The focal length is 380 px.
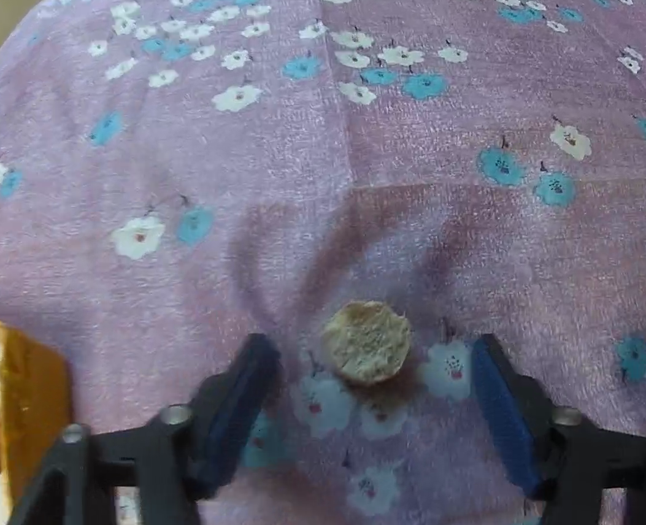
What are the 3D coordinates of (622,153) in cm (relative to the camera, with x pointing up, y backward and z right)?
(6.3, -16.3, 17.5)

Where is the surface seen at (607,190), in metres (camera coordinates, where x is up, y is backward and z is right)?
(0.036, -0.153, 0.146)

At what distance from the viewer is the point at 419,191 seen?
0.155 metres

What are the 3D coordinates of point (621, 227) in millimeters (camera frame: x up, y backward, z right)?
(15, -144, 147)

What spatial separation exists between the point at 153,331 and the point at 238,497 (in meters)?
0.071

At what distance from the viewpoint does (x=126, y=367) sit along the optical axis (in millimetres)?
134

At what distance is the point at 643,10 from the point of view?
0.254m

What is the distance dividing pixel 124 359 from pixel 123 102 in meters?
0.158

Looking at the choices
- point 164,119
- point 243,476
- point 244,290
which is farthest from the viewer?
point 164,119

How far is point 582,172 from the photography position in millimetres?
157

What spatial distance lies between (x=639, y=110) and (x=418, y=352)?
239 mm

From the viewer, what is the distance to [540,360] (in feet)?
0.405

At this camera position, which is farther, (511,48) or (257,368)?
(511,48)

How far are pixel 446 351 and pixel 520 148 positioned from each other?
0.365 ft

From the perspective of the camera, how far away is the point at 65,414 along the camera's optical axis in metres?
0.122

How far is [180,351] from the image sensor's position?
136 mm

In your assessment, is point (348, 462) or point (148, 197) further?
point (148, 197)

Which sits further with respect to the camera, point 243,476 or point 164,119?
point 164,119

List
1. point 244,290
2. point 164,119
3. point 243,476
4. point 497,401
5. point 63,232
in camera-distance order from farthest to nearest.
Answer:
point 164,119 → point 63,232 → point 244,290 → point 243,476 → point 497,401

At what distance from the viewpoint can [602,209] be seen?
0.148 meters

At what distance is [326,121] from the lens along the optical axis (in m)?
0.177

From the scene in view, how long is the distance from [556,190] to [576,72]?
0.126 m

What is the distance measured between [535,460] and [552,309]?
0.282 ft
